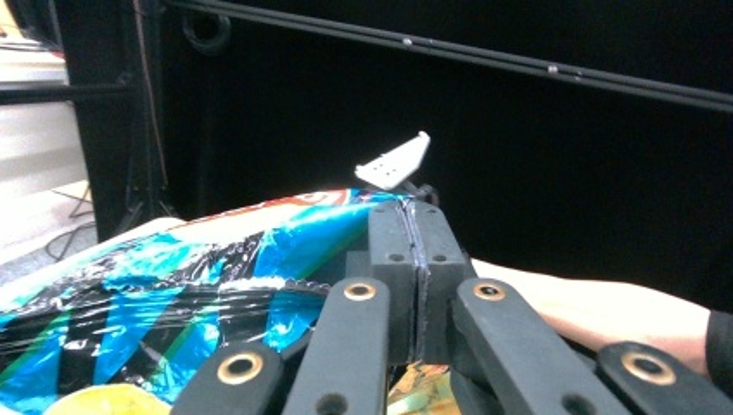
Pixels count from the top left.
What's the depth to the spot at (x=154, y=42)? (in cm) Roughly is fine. around 123 cm
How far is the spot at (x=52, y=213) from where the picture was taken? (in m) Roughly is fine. around 1.60 m
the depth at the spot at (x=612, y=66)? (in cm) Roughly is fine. around 104 cm
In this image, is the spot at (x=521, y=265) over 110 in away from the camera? no
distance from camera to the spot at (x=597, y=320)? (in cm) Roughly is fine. around 41 cm
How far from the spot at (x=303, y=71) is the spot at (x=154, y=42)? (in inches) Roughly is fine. around 19 in
